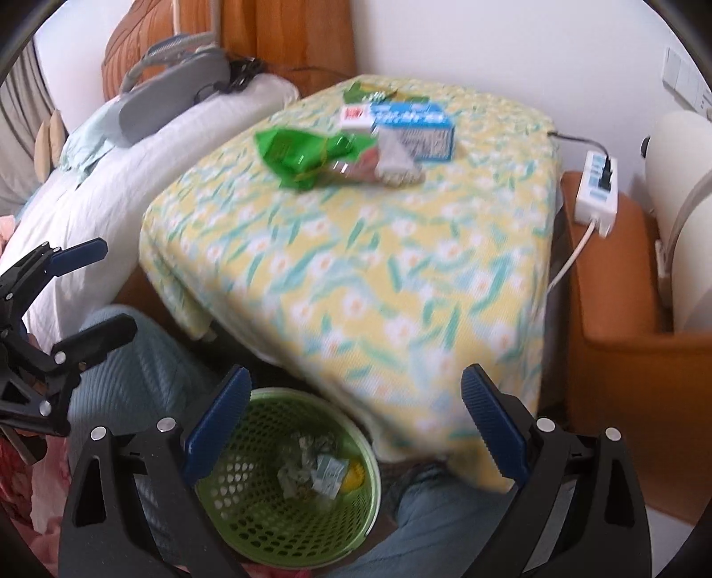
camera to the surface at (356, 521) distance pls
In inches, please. I'd estimate 11.7 inches.
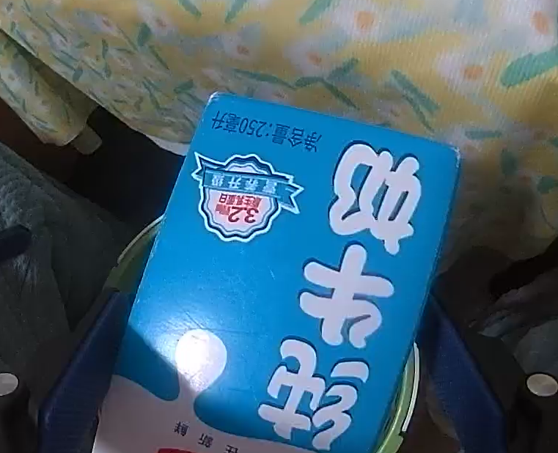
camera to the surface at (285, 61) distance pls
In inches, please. I'd estimate 6.3 inches.
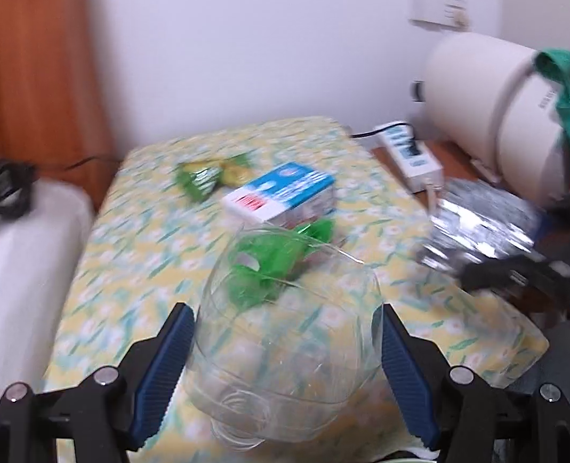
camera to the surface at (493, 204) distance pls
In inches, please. I'd estimate 7.1 inches.
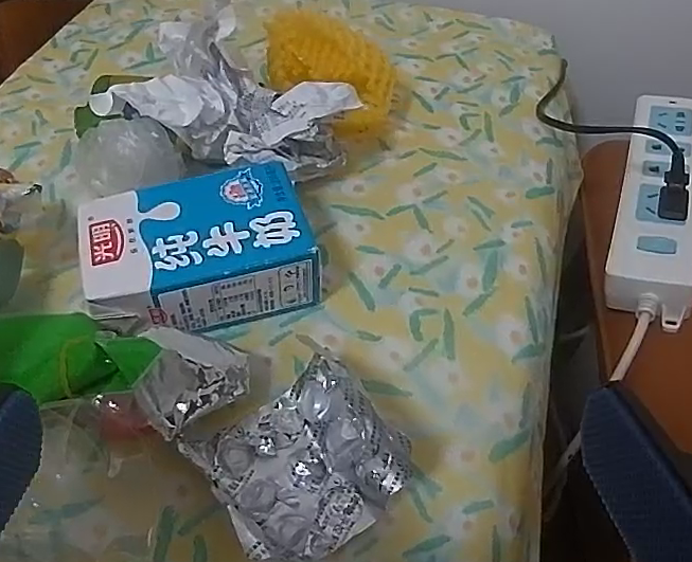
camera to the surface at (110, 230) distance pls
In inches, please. I'd estimate 11.3 inches.
